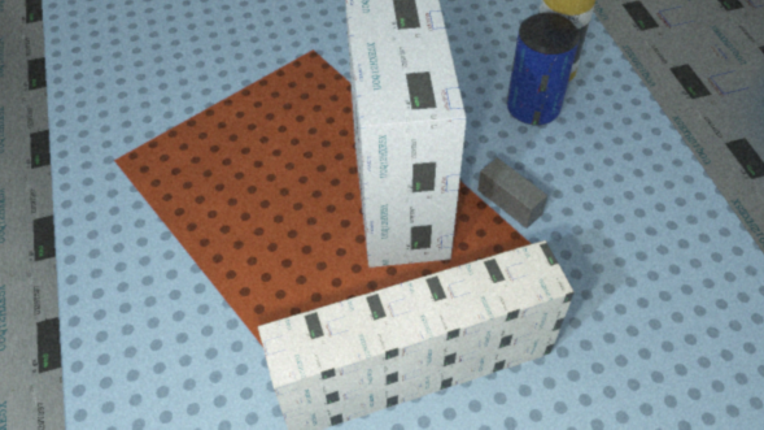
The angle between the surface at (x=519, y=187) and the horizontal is 0 deg.
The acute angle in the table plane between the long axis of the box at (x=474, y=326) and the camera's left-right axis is 18 deg.
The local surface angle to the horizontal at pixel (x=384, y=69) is 0 deg.
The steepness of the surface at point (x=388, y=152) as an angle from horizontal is 90 deg.
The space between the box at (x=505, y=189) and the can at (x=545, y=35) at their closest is 3.5 in.
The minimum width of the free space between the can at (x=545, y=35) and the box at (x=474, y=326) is 9.5 in.
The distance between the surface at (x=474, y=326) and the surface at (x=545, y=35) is 14.0 in.
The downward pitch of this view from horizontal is 55 deg.
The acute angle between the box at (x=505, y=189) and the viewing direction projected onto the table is 42 deg.
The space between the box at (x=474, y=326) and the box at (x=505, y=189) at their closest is 3.7 in.
